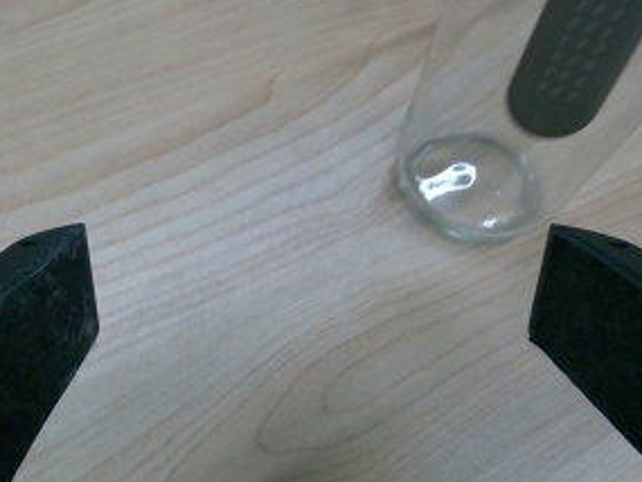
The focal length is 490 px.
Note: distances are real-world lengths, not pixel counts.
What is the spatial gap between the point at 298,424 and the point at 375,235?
70 mm

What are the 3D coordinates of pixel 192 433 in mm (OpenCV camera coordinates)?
(-37, 55, 136)

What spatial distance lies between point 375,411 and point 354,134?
0.108 meters

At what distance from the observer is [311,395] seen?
0.477 feet

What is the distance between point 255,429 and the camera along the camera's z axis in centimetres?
13.9

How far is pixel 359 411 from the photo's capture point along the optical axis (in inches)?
5.69

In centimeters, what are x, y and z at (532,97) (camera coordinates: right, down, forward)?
(3.6, -2.5, 8.7)

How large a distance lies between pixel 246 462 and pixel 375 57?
0.579ft

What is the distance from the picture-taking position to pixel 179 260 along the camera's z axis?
0.163m

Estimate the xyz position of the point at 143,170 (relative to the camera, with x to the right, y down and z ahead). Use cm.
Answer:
(-6.8, -2.7, 18.1)

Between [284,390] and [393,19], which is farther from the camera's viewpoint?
[393,19]

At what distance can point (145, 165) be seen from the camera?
0.597 feet

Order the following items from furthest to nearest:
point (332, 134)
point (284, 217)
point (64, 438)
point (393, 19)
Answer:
point (393, 19), point (332, 134), point (284, 217), point (64, 438)

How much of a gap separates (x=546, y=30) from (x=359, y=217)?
4.09 inches

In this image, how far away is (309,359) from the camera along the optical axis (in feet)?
0.495

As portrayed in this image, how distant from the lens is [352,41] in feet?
0.752

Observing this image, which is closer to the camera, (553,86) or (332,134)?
(553,86)

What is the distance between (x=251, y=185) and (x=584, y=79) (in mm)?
121

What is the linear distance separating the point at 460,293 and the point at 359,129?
3.06 inches

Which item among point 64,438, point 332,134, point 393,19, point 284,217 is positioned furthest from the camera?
point 393,19

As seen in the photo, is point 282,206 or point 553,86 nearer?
point 553,86

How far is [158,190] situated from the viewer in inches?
6.97

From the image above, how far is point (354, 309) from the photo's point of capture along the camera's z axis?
16.1 cm
